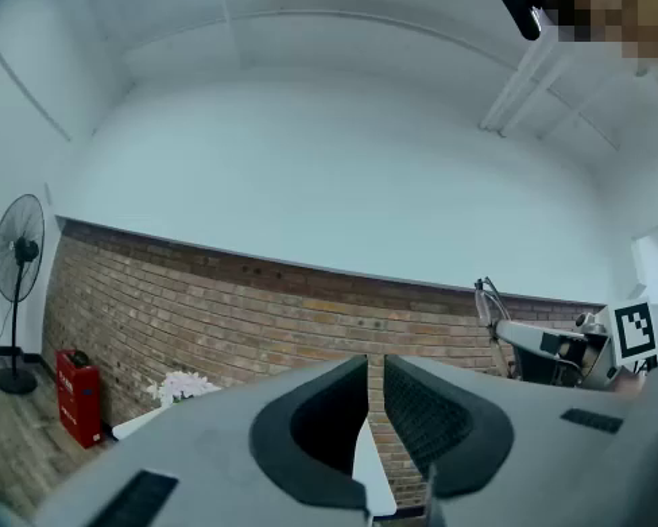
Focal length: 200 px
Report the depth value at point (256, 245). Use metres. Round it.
~0.95 metres
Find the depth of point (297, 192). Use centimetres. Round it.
~102 centimetres
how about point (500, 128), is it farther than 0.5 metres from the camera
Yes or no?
yes
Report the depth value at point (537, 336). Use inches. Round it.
~6 inches
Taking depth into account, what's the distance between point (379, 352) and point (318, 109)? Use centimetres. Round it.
~152 centimetres
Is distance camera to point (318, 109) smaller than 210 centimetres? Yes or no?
yes
